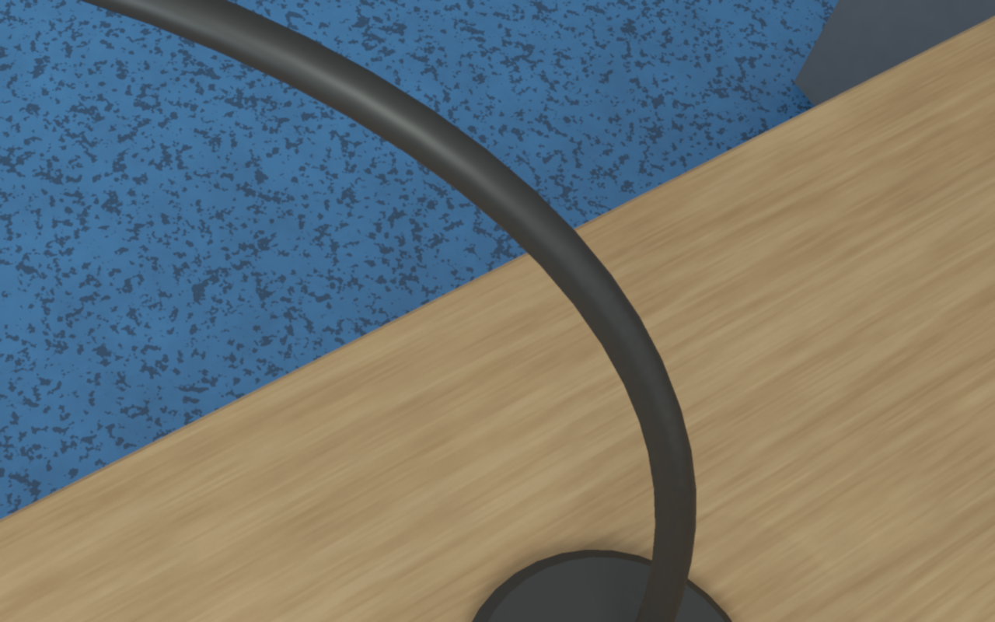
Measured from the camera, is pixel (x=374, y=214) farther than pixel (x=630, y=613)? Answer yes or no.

yes

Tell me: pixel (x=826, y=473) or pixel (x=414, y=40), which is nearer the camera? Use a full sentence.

When pixel (x=826, y=473) and pixel (x=414, y=40) are compared by distance to the camera, the closer is pixel (x=826, y=473).

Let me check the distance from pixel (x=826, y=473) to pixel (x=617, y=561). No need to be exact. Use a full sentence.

The distance separating pixel (x=826, y=473) and pixel (x=617, y=561) is roughly 4 inches.

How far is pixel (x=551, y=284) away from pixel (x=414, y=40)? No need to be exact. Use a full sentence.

The Euclidean distance from pixel (x=551, y=284) to pixel (x=414, y=40) measures 36 inches.

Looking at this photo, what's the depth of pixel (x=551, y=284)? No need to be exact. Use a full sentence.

Pixel (x=551, y=284) lies at roughly 28 inches from the camera.

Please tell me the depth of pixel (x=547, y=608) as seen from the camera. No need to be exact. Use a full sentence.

The depth of pixel (x=547, y=608) is 24 inches.

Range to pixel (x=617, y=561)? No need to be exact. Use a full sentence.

The image puts pixel (x=617, y=561) at a depth of 25 inches.

